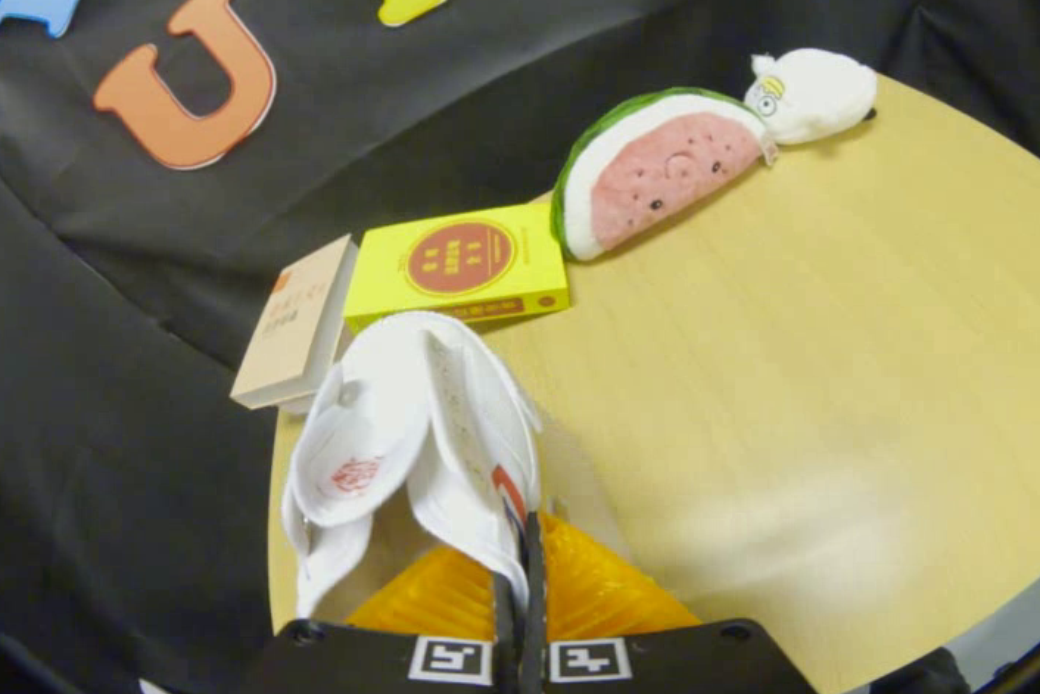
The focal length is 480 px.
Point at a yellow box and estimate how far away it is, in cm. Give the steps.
Position in the image: (467, 267)
Opposite edges: (349, 286), (561, 254)
Size in the image = sqrt((561 - 349)**2 + (286 - 254)**2) = 214 px
Physical size ~ 25.2 cm
Distance = focal length * physical size / size in the image = 480 * 25.2 / 214 = 56.5 cm
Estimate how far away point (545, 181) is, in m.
0.764
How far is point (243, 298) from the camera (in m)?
0.777
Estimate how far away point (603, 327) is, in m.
0.496
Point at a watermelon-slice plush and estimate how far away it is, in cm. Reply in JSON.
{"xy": [676, 142], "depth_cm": 47.1}
